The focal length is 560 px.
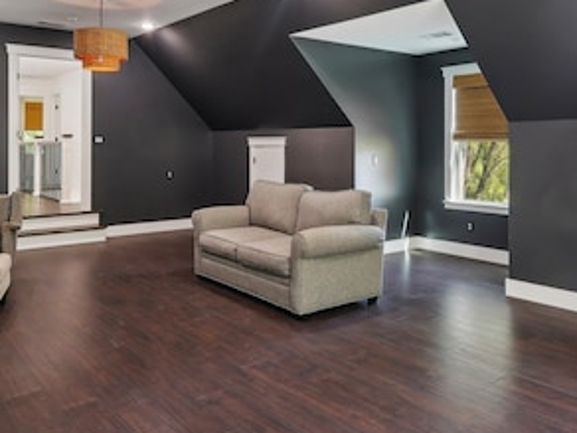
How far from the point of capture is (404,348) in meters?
3.80

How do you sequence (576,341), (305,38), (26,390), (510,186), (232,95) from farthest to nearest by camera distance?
(232,95) → (305,38) → (510,186) → (576,341) → (26,390)

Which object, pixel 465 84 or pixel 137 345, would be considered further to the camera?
pixel 465 84

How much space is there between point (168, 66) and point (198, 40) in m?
1.26

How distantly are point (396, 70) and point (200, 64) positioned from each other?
2.62 meters

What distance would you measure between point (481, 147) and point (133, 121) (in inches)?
194

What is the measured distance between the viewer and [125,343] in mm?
3945

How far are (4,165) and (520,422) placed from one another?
21.7 feet

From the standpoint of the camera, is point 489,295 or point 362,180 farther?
point 362,180

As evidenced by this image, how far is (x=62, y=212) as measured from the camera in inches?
316

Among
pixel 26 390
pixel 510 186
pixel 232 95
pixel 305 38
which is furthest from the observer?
pixel 232 95

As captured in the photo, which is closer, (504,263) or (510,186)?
(510,186)

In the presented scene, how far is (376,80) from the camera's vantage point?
6.58 metres

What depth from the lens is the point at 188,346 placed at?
152 inches

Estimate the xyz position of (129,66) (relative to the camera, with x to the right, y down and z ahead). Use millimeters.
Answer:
(-2312, -2234, 8097)

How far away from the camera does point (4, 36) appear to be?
23.1 feet

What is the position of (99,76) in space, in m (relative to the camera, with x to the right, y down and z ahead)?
(-2.66, -2.03, 7.90)

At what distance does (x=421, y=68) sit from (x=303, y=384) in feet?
15.8

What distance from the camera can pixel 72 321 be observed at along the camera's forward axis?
4.41 m

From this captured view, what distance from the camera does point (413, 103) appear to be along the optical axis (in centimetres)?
693

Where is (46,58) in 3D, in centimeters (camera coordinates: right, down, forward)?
(-319, -213, 737)

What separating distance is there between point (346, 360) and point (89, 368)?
153cm

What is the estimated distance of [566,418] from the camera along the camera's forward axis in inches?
112
